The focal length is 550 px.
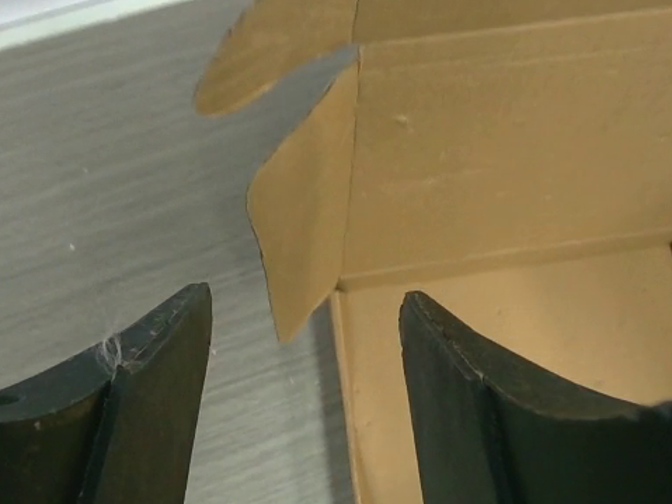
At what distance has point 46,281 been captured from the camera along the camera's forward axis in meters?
0.36

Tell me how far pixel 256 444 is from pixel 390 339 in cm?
11.5

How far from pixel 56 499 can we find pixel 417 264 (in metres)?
0.32

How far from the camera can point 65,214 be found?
36.8cm

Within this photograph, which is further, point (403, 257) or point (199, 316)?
point (403, 257)

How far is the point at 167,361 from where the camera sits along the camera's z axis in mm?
103

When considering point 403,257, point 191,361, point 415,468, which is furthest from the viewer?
point 415,468

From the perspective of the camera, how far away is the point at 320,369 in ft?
1.24

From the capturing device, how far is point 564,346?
402mm

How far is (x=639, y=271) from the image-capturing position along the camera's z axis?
41.7cm

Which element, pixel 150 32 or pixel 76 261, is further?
pixel 150 32

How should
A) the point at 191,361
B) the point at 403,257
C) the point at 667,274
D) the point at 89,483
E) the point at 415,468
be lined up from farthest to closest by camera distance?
the point at 667,274 > the point at 415,468 > the point at 403,257 > the point at 191,361 > the point at 89,483

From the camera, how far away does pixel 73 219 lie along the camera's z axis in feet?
1.21

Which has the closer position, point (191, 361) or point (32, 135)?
point (191, 361)

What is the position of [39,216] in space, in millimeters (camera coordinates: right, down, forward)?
(-204, -24, 366)

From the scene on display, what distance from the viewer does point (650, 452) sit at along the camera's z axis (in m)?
0.05

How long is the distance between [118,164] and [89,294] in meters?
0.09

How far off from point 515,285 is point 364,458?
0.16 metres

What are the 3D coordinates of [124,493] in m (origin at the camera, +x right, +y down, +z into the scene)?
(-0.031, 0.036, 0.081)

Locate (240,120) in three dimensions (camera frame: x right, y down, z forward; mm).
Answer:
(-69, -96, 392)

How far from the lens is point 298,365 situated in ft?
1.24

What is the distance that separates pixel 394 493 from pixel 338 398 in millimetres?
73

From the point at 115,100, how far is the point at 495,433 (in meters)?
0.38
